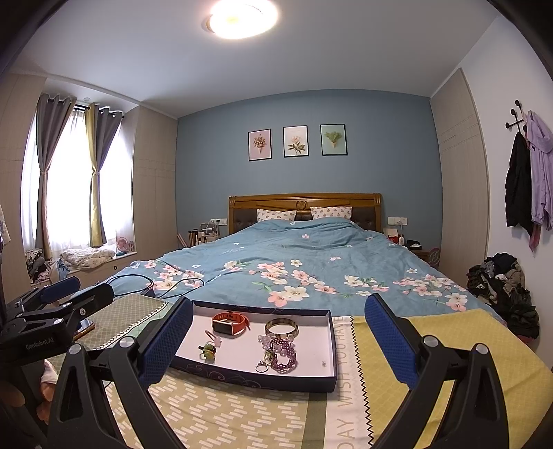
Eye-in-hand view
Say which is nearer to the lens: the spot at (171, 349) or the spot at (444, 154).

The spot at (171, 349).

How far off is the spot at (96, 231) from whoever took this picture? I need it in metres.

About 1.81m.

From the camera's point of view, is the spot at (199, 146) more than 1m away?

Yes.

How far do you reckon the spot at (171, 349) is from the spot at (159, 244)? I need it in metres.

About 2.90m.

